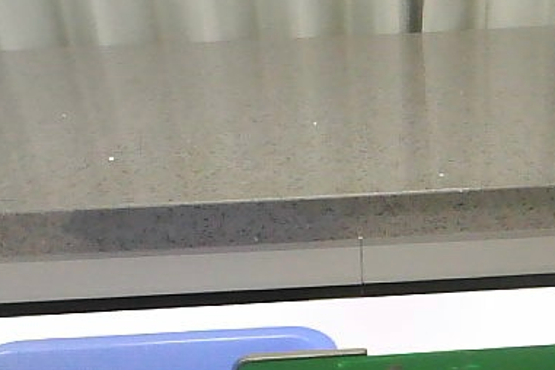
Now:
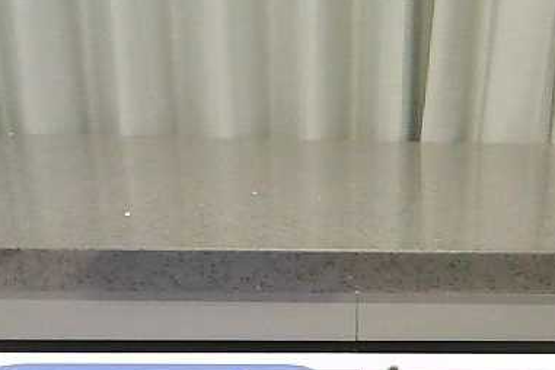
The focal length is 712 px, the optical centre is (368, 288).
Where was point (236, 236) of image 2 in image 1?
[228, 182]
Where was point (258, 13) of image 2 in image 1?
out of view
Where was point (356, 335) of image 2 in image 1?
[361, 278]
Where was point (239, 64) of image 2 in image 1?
out of view
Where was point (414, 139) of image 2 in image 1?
[415, 28]
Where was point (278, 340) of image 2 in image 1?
[282, 288]
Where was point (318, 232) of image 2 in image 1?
[315, 171]
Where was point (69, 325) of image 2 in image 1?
[63, 287]
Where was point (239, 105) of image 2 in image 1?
[223, 5]
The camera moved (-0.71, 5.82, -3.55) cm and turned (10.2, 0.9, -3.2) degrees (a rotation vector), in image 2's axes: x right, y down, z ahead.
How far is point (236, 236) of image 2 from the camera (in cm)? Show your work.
Same point in image 1: (228, 182)
Lens distortion: small
With the camera's turn undone = (228, 182) rotated by (-10.2, -0.9, 3.2) degrees = (221, 301)
Parallax in y = 301 - 236 = 65 px
Pixels from centre = 301 - 288 = 13 px
Depth = (focal length * move down - pixels from centre * move ahead) / parallax = (712 * 5.82 - 13 * (-3.55)) / 65 = (4143.84 - (-46.15)) / 65 = 4189.99 / 65 = 64.5 cm
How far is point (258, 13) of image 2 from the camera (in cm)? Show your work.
Same point in image 1: out of view, so can't triangulate
Estimated depth ≈ 112.1 cm
